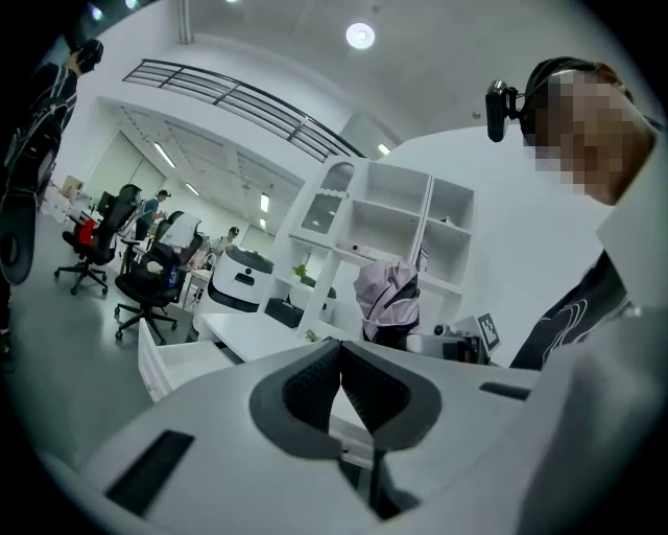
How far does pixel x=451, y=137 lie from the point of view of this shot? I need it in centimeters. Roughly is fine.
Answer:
131
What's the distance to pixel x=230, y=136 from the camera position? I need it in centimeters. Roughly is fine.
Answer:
162
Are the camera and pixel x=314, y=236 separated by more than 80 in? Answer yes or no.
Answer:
No
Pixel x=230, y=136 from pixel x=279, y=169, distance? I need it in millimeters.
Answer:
896
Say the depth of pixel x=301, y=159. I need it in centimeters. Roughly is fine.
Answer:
210
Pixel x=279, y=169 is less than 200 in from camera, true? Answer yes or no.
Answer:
Yes
